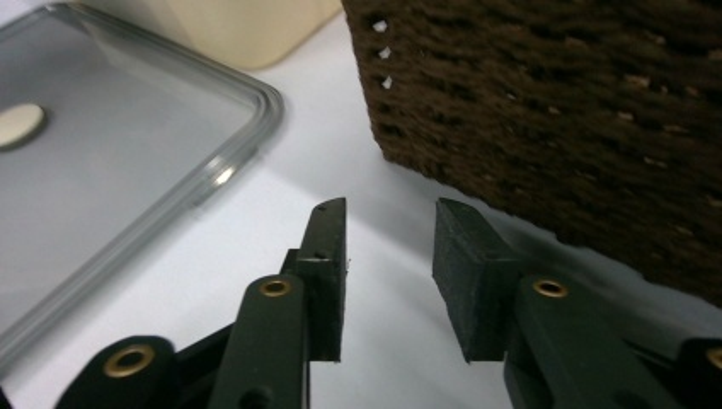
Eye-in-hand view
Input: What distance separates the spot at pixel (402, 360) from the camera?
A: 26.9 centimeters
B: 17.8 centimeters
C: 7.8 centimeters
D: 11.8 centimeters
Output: D: 11.8 centimeters
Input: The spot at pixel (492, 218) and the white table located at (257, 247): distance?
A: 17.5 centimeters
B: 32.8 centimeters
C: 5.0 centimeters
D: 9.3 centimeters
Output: D: 9.3 centimeters
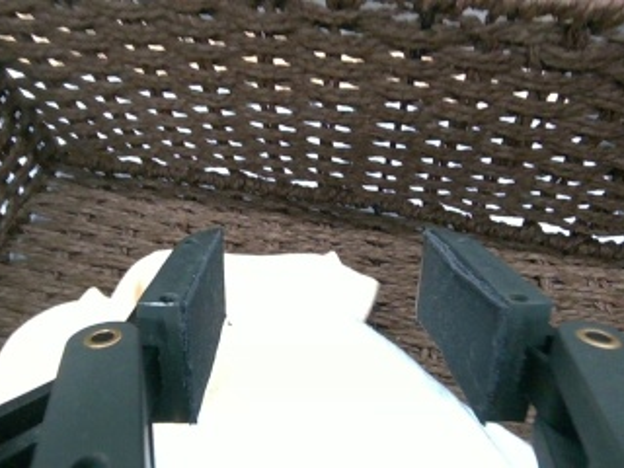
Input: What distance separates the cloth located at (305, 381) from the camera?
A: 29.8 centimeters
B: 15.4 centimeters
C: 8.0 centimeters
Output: B: 15.4 centimeters
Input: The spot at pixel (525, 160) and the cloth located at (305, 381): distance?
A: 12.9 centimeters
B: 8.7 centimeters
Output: A: 12.9 centimeters
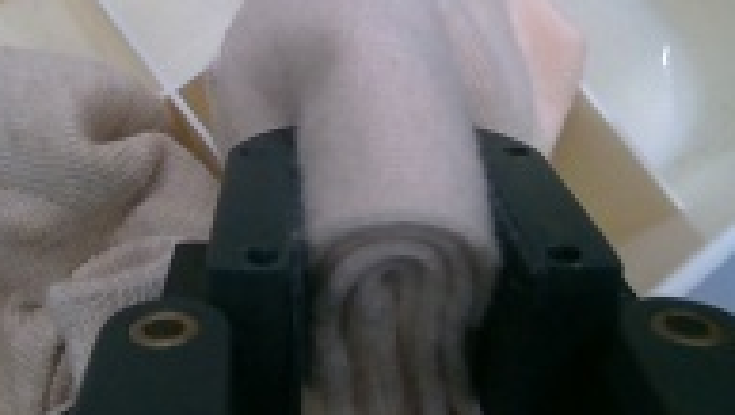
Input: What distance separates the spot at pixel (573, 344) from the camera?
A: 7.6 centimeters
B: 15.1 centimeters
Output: A: 7.6 centimeters
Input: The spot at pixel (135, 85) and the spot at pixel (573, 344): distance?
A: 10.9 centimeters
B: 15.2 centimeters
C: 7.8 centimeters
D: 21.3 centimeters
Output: C: 7.8 centimeters
